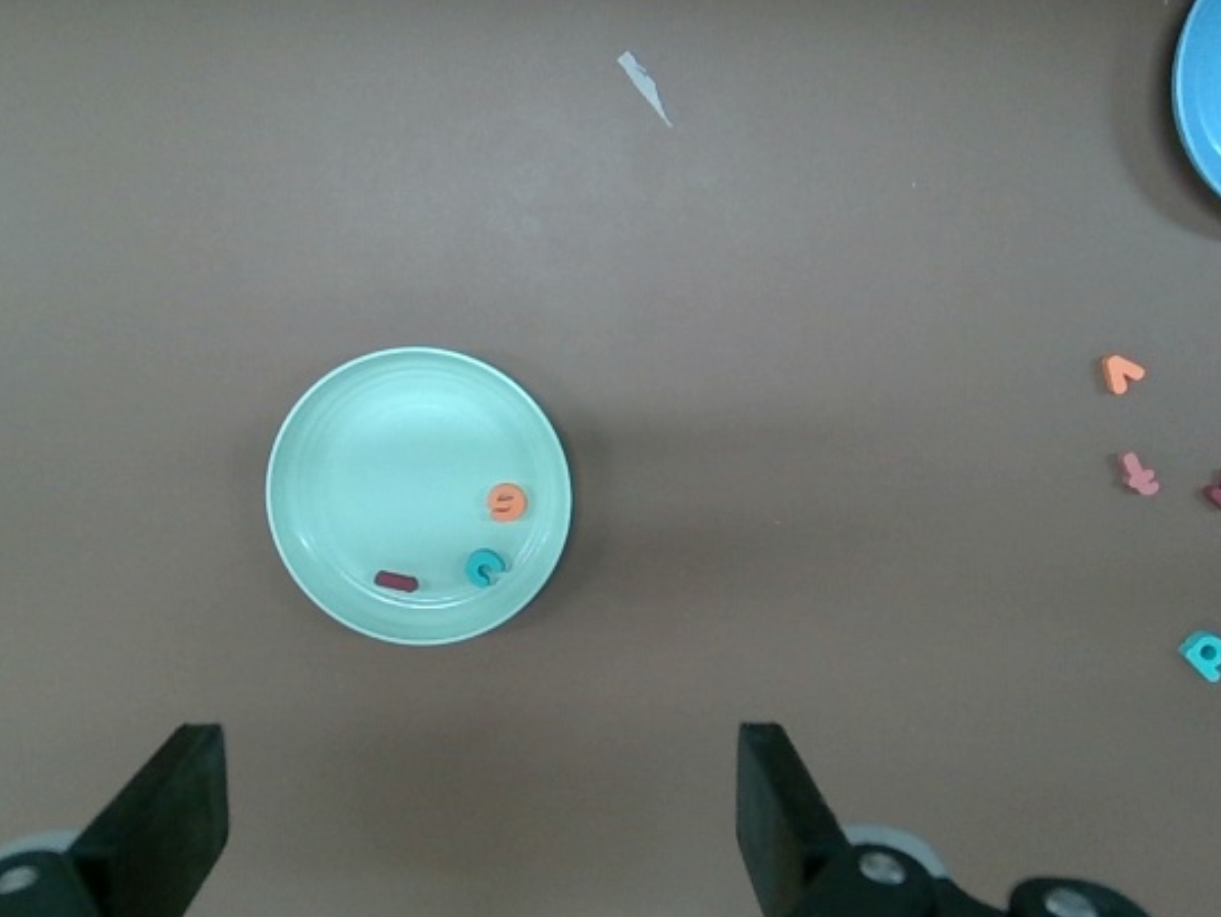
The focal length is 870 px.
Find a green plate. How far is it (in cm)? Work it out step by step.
Position in the image: (390, 455)
Opposite edges: (267, 496), (571, 496)
Apparent span = 571 - 267 = 304 px
Actual span ~ 19.9 cm
Distance from the camera = focal length * actual span / apparent span = 870 * 19.9 / 304 = 57.0 cm
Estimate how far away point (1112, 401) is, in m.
0.570
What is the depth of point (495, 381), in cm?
55.6
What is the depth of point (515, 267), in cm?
56.4
